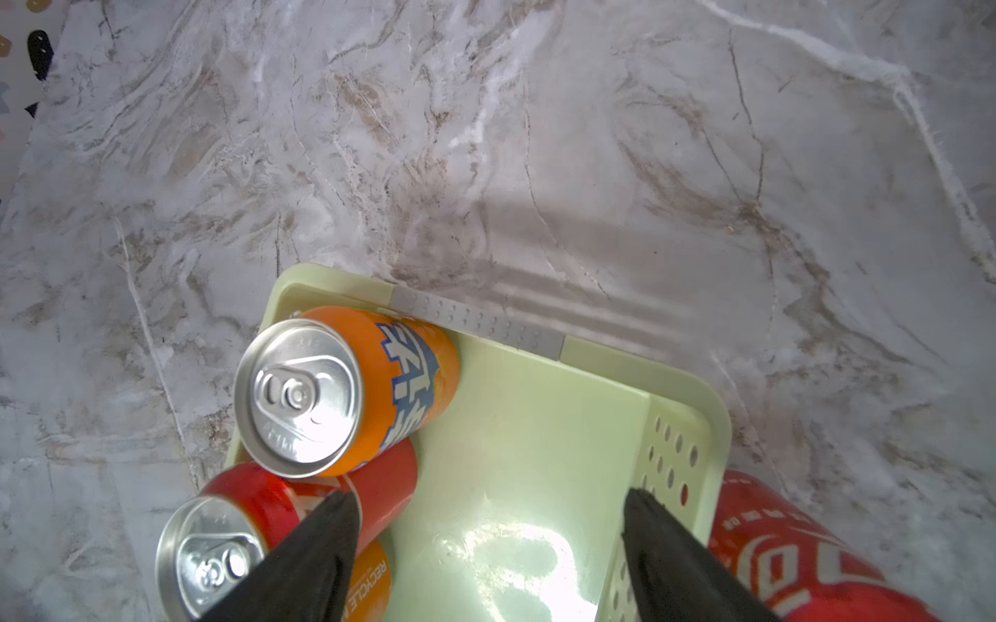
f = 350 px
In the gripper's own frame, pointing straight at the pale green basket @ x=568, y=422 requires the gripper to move down.
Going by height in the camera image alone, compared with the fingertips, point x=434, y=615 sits lower.
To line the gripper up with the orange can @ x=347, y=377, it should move 5 cm left and 1 cm up.
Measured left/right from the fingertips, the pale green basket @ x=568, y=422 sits 5 cm right.
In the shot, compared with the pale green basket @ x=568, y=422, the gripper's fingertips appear lower.
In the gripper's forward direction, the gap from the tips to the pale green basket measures 10 cm.
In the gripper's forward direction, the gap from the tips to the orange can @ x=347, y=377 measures 4 cm.
